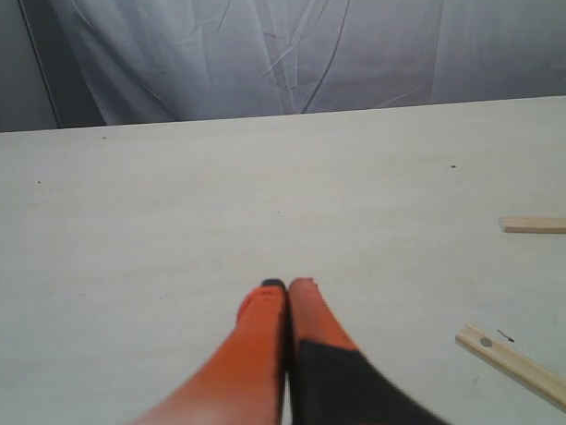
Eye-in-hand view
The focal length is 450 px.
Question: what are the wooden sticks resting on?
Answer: The wooden sticks are on the pale tabletop.

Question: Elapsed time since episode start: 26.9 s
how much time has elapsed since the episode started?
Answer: 26.9 s have elapsed since the episode started.

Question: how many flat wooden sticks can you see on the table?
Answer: There are two flat wooden sticks.

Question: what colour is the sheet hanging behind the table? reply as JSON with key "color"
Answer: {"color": "grey"}

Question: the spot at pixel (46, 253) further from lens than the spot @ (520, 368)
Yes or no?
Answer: Yes

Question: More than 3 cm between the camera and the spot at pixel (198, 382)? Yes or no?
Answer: Yes

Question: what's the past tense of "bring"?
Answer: Brought

